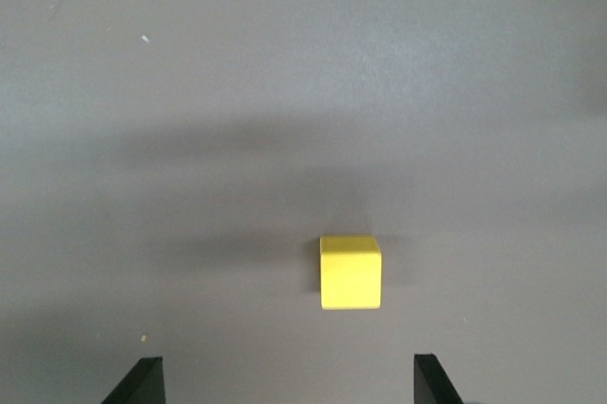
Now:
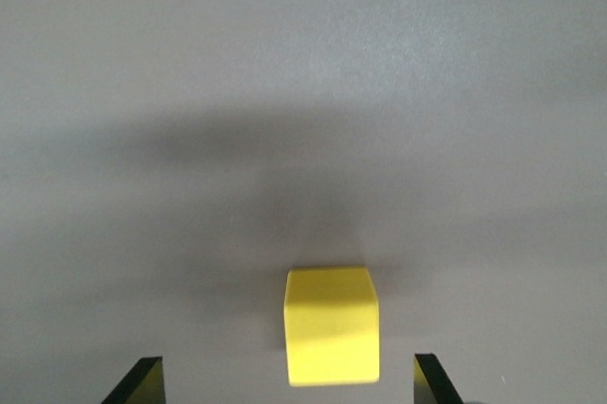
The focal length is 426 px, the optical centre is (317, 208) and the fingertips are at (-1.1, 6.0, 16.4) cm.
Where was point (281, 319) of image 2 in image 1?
[316, 265]
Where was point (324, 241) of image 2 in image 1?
[345, 216]
